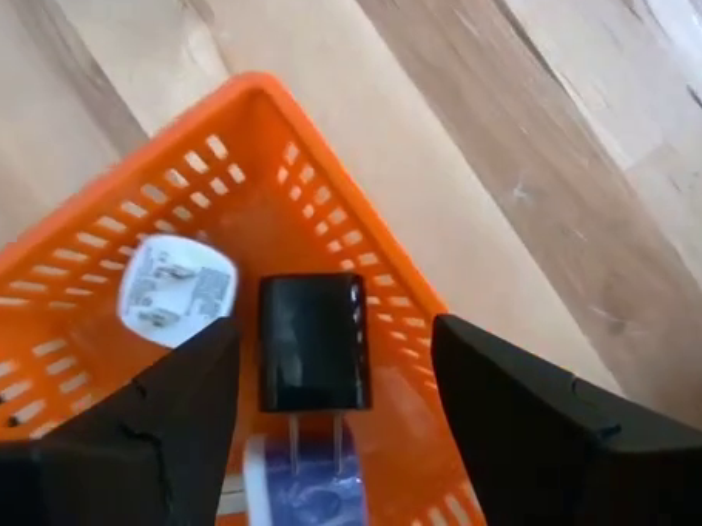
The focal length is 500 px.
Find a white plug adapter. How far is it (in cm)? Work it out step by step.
Pixel: (181, 276)
Edges: (123, 274), (232, 311)
Span in the image = sqrt((232 - 123)^2 + (311 - 274)^2) = 115 px
Physical span: about 3.2 cm
Depth = focal length * physical span / span in the image = 500 * 3.2 / 115 = 13.9 cm
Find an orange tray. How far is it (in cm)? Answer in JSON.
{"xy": [235, 181], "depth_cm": 16.3}
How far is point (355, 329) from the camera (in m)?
0.141
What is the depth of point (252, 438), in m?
0.162
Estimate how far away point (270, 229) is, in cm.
17.6
